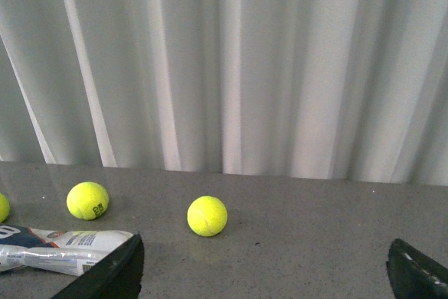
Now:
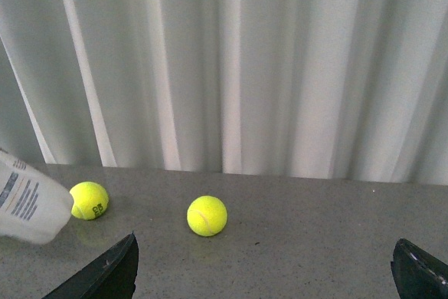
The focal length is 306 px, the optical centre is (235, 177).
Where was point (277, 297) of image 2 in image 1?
[277, 297]
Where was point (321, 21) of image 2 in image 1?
[321, 22]
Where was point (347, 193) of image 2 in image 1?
[347, 193]
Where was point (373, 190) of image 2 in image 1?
[373, 191]
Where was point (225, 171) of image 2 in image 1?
[225, 171]
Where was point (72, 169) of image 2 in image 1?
[72, 169]
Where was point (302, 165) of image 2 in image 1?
[302, 166]
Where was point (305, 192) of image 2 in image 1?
[305, 193]
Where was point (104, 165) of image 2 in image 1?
[104, 165]
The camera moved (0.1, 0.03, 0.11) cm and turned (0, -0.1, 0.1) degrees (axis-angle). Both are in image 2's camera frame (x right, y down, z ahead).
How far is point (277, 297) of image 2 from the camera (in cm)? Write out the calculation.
In image 1: (277, 297)
Lens distortion: small
With the camera's turn undone = (277, 297) rotated by (0, 0.1, -0.1) degrees = (278, 297)
Shift in x = 278 - 277 = 1 px, too small to triangulate
Depth: about 41.5 cm
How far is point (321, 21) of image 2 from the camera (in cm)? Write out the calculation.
In image 1: (321, 22)
Lens distortion: small
With the camera's turn undone = (321, 22) rotated by (0, 0.1, -0.1) degrees = (321, 22)
Shift in y = 22 - 21 = 1 px, too small to triangulate
Depth: about 54.4 cm
